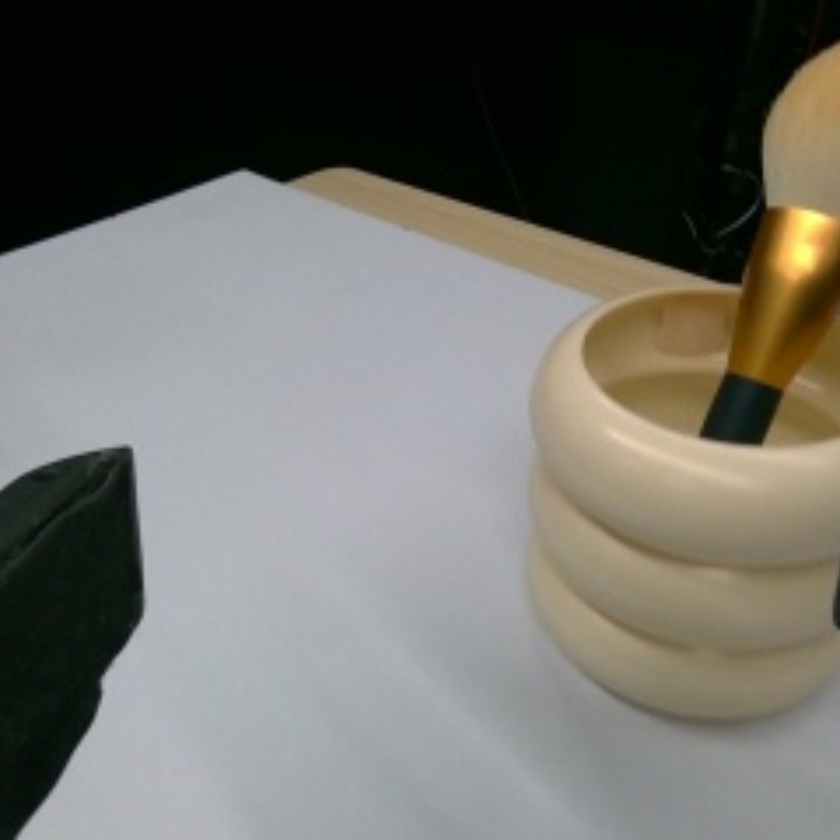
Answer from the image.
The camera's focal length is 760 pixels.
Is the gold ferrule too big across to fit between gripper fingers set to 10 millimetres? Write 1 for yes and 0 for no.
1
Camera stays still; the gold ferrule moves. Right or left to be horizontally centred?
left
